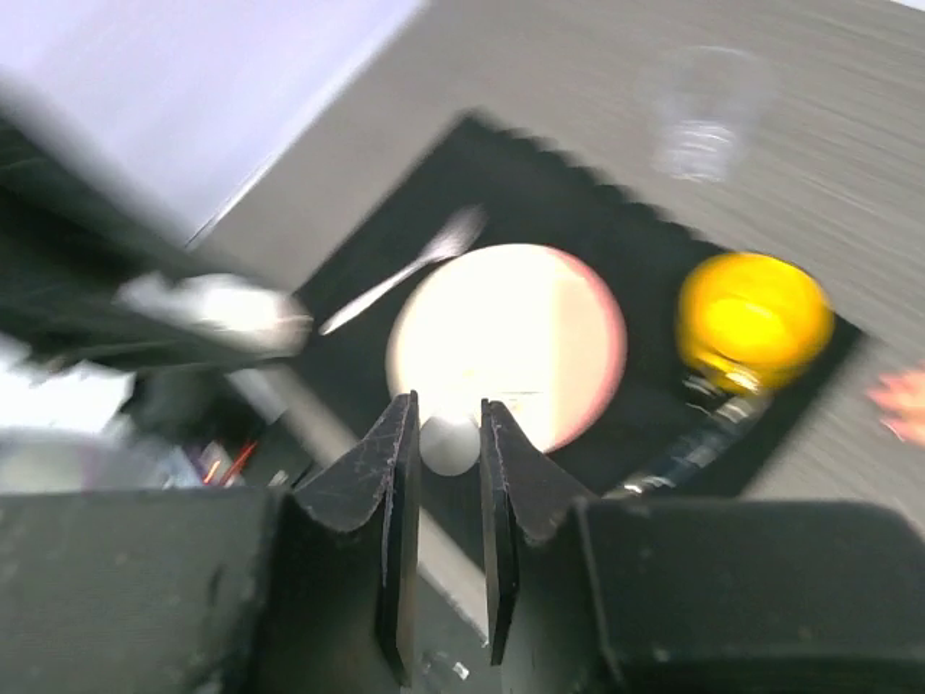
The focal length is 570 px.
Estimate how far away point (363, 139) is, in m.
0.675
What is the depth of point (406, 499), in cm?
8.2
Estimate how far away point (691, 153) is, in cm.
53.8
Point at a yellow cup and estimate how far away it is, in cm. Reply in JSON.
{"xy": [756, 318], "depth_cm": 42.8}
